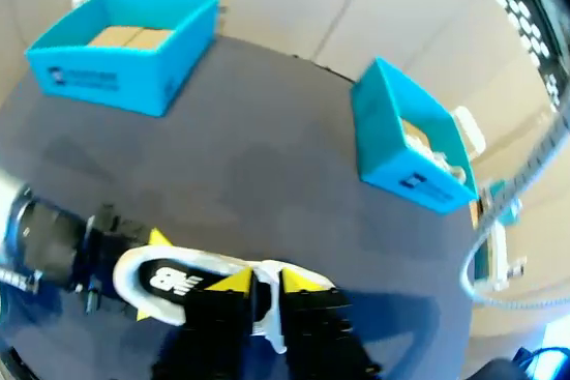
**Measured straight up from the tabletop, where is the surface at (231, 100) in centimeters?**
0.0

